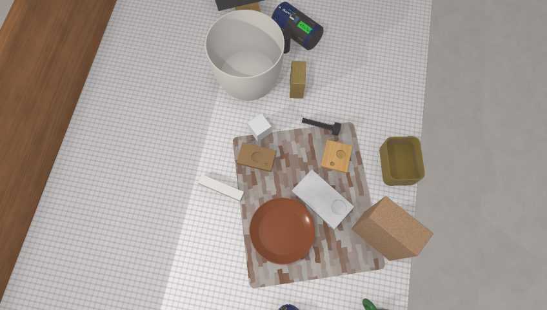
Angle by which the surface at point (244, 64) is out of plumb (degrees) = 90°
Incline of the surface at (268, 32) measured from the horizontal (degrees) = 87°
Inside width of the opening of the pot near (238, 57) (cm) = 16.5 centimetres
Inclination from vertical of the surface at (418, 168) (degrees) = 0°
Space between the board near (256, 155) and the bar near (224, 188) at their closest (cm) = 5.6 centimetres
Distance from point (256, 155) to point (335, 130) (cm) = 18.9 centimetres
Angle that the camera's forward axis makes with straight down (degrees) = 18°
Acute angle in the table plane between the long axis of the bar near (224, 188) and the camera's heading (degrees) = 68°
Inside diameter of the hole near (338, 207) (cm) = 3.4 centimetres
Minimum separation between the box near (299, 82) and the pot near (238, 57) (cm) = 2.0 centimetres
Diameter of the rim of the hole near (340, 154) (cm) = 2.2 centimetres
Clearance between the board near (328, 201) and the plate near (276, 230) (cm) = 1.2 centimetres
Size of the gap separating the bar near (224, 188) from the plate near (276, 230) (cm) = 4.2 centimetres
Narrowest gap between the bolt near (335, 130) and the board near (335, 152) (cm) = 1.4 centimetres
